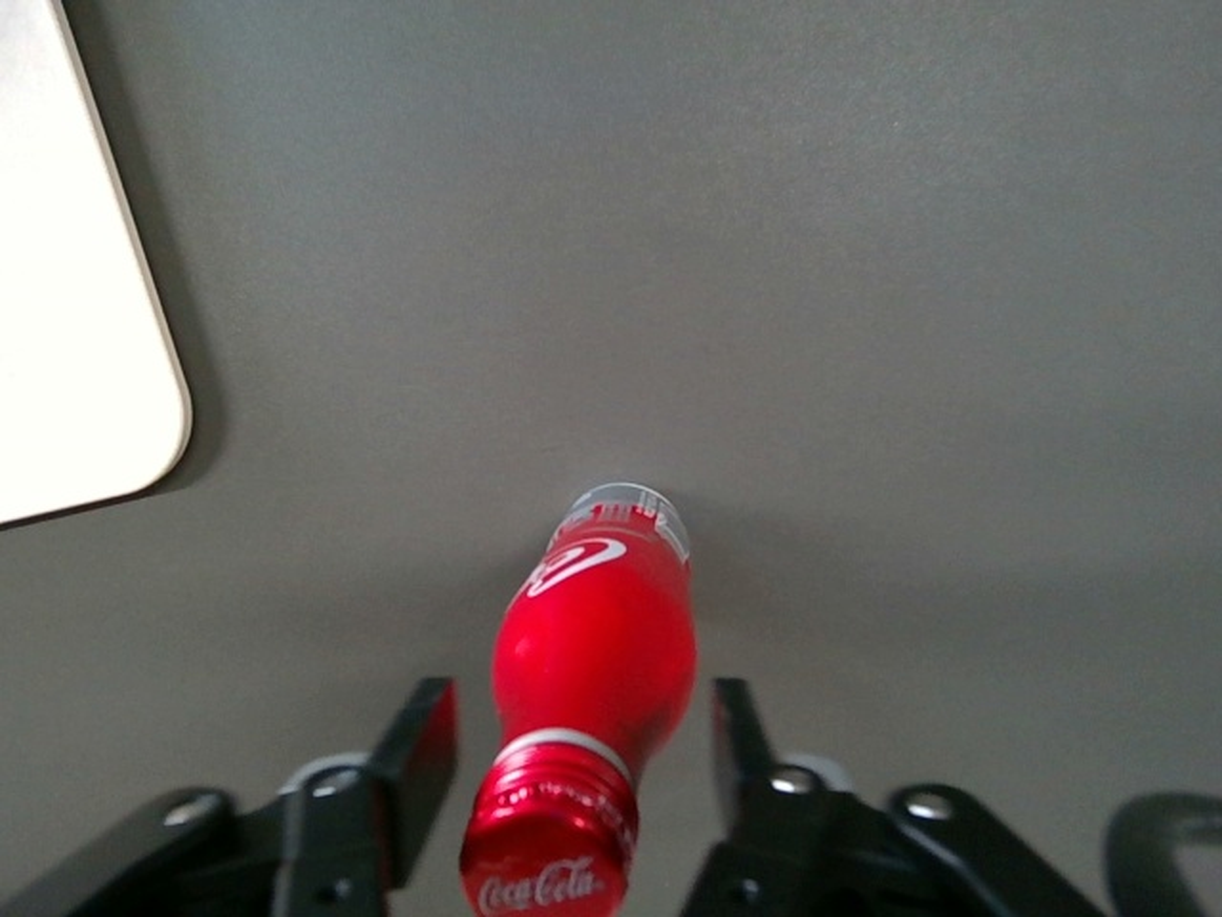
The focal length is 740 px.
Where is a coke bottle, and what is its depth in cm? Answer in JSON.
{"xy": [592, 661], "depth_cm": 14.8}
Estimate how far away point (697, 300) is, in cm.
27.4
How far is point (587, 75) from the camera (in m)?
0.26
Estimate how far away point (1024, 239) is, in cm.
26.7
